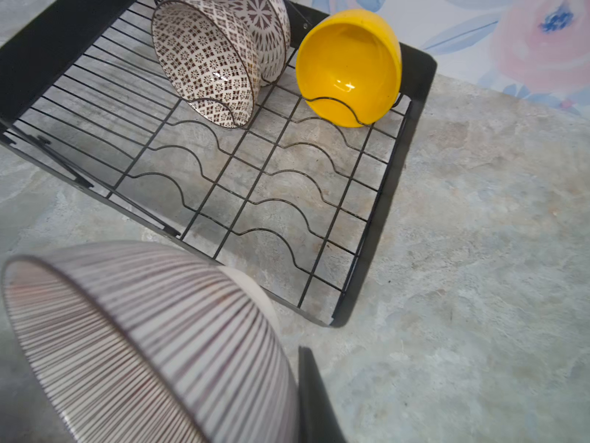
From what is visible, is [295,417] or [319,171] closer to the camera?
[295,417]

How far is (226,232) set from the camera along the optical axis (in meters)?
0.259

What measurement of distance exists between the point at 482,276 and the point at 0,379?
18.64 inches

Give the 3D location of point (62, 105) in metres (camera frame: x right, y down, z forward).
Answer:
(-0.294, -0.138, 0.295)

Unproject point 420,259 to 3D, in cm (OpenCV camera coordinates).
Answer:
(13.3, 3.8, 27.4)

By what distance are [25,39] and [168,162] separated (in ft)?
0.588

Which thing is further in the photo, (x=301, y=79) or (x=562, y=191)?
(x=562, y=191)

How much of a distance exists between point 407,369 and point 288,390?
0.222 meters

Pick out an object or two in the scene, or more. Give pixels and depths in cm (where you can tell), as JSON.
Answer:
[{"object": "yellow bowl", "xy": [349, 65], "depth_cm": 27.7}, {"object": "pinkish ribbed bowl", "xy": [146, 337], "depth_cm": 4.4}, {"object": "black wire dish rack", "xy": [389, 190]}]

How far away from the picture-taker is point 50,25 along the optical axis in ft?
0.837

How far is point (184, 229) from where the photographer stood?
0.847ft

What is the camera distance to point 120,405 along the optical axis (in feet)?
0.350

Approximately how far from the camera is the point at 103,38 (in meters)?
0.328

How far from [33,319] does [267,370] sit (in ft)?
0.297

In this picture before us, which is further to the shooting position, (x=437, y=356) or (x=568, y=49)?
(x=568, y=49)

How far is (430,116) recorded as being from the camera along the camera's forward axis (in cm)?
33.7

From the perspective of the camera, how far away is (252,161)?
11.34 inches

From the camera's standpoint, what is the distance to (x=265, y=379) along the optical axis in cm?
6.0
